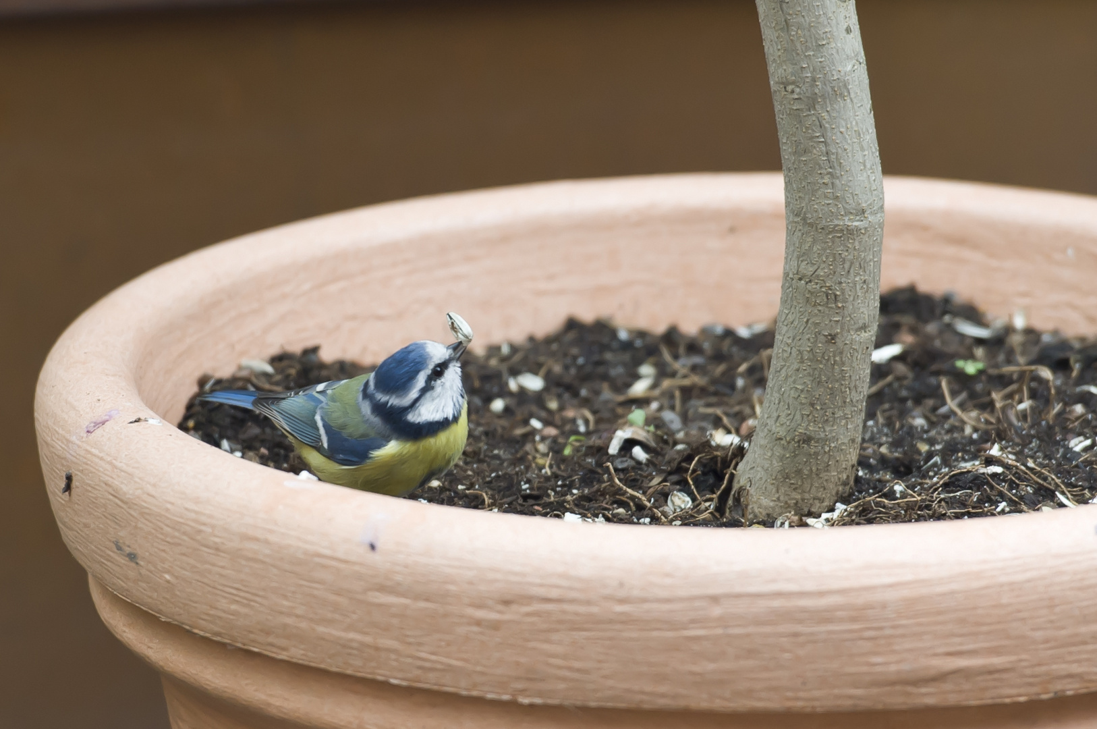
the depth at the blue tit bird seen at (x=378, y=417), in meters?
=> 0.609m.
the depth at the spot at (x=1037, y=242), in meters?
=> 0.702m.
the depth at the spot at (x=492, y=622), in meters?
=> 0.450m.
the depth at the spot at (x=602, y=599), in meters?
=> 0.442m.
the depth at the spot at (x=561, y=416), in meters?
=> 0.686m.
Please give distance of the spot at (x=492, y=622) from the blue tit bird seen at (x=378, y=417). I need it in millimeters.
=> 175mm.
